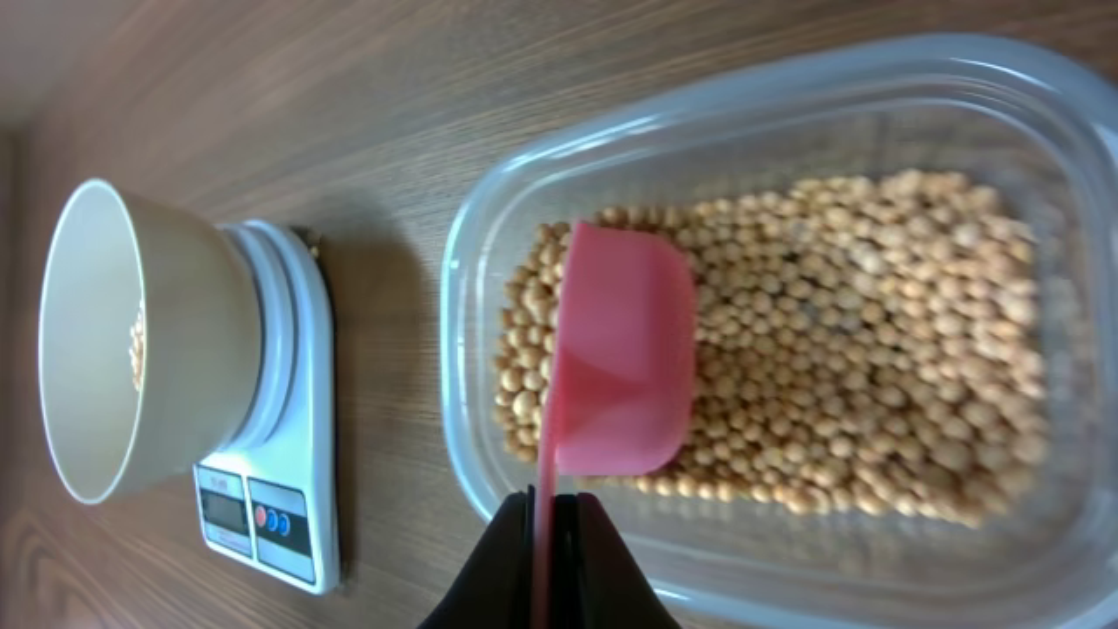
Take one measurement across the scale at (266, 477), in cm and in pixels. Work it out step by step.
Actual size: about 21.7 cm
Edges: (258, 220), (268, 573)
Size in the image = sqrt((268 - 258)^2 + (573 - 220)^2) = 353 px
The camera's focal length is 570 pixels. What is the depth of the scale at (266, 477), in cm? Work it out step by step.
Depth = focal length * actual size / size in the image = 570 * 21.7 / 353 = 35.0 cm
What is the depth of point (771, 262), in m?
0.16
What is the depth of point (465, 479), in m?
0.17
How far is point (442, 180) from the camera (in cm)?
28.4
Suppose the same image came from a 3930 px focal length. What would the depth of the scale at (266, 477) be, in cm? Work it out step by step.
Depth = focal length * actual size / size in the image = 3930 * 21.7 / 353 = 241.6 cm
